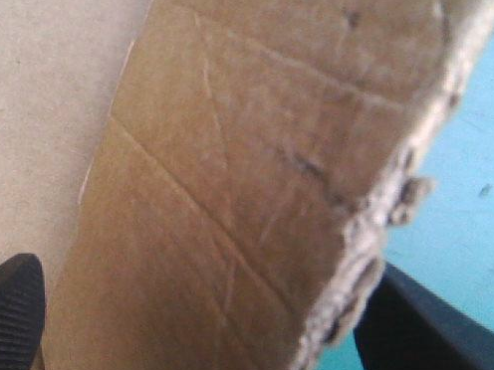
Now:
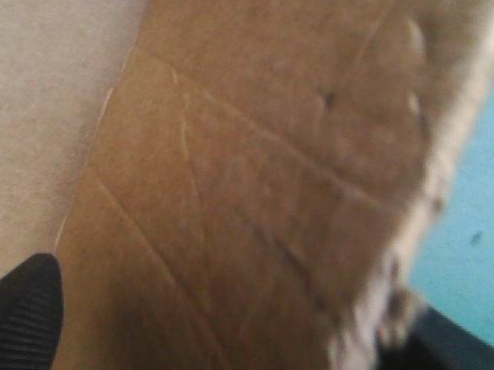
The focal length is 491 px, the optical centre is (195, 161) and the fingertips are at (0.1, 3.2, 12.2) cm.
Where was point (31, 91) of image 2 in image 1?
[49, 45]
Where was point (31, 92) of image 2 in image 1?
[49, 46]
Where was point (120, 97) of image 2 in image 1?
[142, 47]
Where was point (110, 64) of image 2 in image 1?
[126, 17]
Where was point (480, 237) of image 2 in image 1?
[489, 189]
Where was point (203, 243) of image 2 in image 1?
[226, 170]
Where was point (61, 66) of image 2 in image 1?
[77, 20]
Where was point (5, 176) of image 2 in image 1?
[26, 130]
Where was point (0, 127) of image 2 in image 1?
[19, 82]
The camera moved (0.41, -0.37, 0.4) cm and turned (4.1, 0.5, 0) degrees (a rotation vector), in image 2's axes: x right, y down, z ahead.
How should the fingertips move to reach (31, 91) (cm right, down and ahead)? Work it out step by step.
In image 1: (49, 45)
Lens distortion: small
With the camera's turn undone = (49, 45) rotated by (-4.1, -0.5, 0) degrees = (46, 81)
Disparity in x = 46 - 31 = 15 px
Pixels from centre = 46 - 195 = -149 px
Depth = (focal length · move right - pixels from centre · move ahead) / disparity = (491 · 0.41 - (-149) · 0.4) / 15 = (201.31 - (-59.6)) / 15 = 260.91 / 15 = 17.4 cm
Right of the camera = (x - centre x) · depth / focal length = (31 - 195) · 17.4 / 491 = -5.8 cm
Down from the camera = (y - centre y) · depth / focal length = (91 - 161) · 17.4 / 491 = -2.5 cm
From the fingertips = (right, down, depth) - fingertips = (-5.8, -2.5, 17.4) - (0.1, 3.2, 12.2) = (-5.9, -5.7, 5.2) cm
Between the fingers? no
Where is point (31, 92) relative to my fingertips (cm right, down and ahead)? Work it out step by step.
In image 1: (49, 46)
Lens distortion: small
With the camera's turn undone = (49, 46) rotated by (-4.1, -0.5, 0) degrees = (46, 82)
Disparity in x = 46 - 31 = 15 px
Pixels from centre = 46 - 195 = -149 px
Depth = (focal length · move right - pixels from centre · move ahead) / disparity = (491 · 0.41 - (-149) · 0.4) / 15 = (201.31 - (-59.6)) / 15 = 260.91 / 15 = 17.4 cm
Right of the camera = (x - centre x) · depth / focal length = (31 - 195) · 17.4 / 491 = -5.8 cm
Down from the camera = (y - centre y) · depth / focal length = (92 - 161) · 17.4 / 491 = -2.4 cm
From the fingertips = (right, down, depth) - fingertips = (-5.8, -2.4, 17.4) - (0.1, 3.2, 12.2) = (-5.9, -5.6, 5.2) cm
Between the fingers? no
